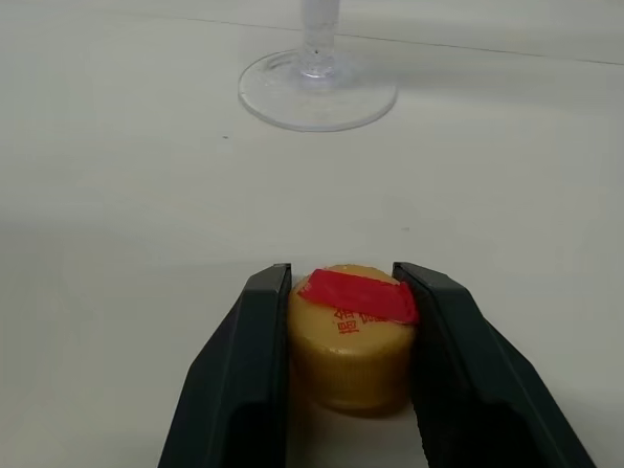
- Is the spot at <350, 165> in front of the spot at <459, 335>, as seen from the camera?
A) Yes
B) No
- B
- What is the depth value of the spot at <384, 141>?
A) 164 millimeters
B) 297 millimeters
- A
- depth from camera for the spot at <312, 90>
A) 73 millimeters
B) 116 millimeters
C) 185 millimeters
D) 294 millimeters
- C
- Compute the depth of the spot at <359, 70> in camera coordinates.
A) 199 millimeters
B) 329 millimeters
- A
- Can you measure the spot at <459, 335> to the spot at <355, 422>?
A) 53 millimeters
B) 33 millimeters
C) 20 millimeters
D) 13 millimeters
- B
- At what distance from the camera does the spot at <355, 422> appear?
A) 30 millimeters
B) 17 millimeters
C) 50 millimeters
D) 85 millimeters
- D
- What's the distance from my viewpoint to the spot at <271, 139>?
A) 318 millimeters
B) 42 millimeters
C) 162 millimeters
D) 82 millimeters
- C
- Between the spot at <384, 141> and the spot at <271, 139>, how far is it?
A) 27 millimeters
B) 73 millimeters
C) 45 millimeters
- C
